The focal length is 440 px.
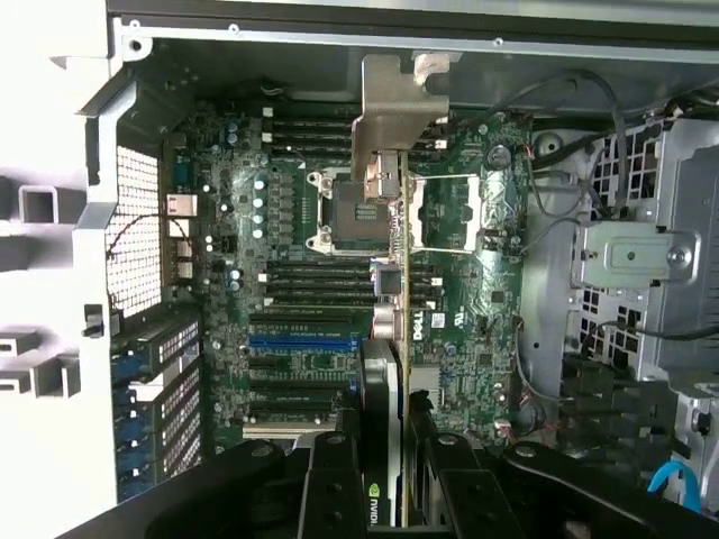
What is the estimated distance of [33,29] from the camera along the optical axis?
0.729 ft

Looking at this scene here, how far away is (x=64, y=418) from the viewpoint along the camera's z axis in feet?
1.36

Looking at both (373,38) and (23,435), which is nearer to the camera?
(373,38)

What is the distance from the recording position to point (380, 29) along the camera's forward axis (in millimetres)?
228

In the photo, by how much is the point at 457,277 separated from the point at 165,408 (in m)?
0.26

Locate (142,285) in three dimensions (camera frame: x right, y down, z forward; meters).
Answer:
(-0.155, 0.008, 0.316)

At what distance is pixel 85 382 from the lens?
0.24 metres

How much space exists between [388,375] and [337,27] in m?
0.18

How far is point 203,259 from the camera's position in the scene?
15.05 inches

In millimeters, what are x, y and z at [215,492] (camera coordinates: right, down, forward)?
(-28, 42, 85)

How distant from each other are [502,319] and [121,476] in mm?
320

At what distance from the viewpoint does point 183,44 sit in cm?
23.9

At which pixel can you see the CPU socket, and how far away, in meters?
(342, 208), 0.382 meters

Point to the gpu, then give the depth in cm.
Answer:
(380, 376), 14.0 cm

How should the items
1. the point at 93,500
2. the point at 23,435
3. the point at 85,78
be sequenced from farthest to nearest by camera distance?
1. the point at 23,435
2. the point at 93,500
3. the point at 85,78

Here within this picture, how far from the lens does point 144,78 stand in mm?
248

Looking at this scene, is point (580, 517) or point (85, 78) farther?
point (85, 78)

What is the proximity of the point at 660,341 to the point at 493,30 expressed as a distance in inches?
9.97

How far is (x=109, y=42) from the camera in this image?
22.3 cm
